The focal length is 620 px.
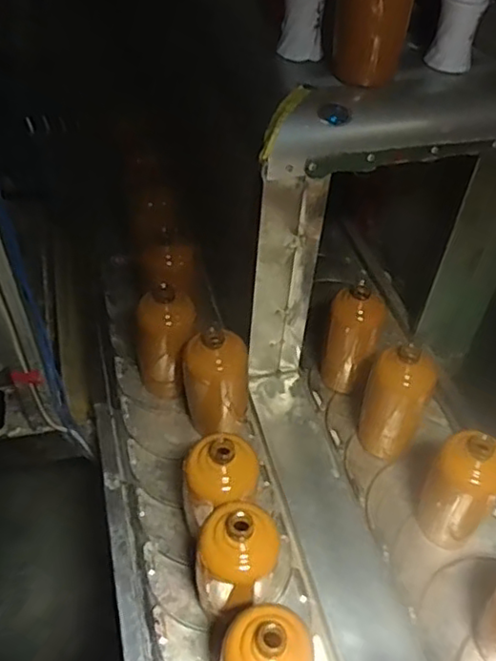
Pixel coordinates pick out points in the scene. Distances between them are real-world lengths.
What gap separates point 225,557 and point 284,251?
366 millimetres

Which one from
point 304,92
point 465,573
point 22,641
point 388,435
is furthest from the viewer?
point 22,641

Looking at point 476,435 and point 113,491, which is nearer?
point 476,435

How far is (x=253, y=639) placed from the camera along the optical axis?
0.561 m

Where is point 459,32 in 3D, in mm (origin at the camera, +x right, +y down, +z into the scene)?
(256, -360, 713)

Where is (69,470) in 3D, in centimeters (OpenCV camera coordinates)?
(-39.2, 30.7, 141.2)

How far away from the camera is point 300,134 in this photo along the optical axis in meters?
0.669

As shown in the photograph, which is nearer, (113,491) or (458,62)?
(458,62)

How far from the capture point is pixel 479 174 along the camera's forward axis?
78.3 cm

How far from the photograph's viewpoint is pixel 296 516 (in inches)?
31.51

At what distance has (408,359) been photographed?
2.553ft

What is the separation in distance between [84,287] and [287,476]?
1.745ft

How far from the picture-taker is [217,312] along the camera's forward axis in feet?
3.551

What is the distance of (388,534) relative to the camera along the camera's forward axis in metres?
0.807

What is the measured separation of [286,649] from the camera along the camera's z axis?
0.562m

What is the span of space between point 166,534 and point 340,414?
0.307m

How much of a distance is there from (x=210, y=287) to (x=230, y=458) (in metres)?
0.445

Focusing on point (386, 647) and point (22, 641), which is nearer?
point (386, 647)

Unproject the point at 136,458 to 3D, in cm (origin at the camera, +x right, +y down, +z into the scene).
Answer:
(-14.8, 17.1, 85.6)

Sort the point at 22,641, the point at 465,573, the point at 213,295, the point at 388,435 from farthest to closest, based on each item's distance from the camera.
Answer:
the point at 22,641 → the point at 213,295 → the point at 388,435 → the point at 465,573

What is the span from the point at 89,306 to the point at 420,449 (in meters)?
0.603

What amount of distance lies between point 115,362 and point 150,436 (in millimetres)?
144

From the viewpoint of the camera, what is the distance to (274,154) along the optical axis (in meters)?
0.668
